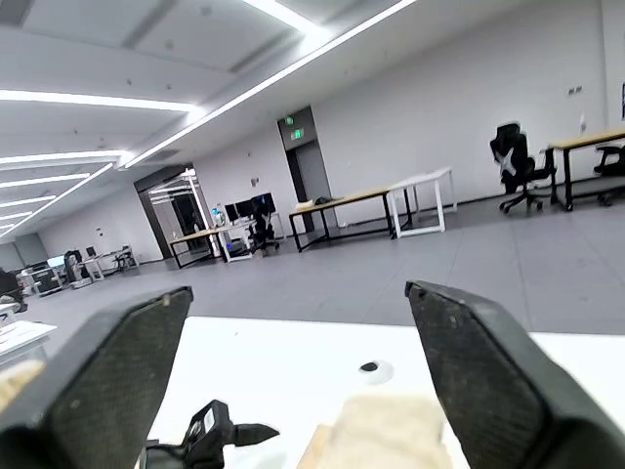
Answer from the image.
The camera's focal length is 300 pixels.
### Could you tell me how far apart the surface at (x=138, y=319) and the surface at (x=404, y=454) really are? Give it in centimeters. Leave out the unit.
31.8

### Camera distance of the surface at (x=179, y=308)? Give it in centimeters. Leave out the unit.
8.8

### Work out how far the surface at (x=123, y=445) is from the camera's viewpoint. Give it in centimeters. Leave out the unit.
6.0

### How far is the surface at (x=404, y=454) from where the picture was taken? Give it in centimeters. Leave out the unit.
29.2

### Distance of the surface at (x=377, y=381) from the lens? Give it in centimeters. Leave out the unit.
40.1

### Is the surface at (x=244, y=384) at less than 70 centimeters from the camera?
Yes.

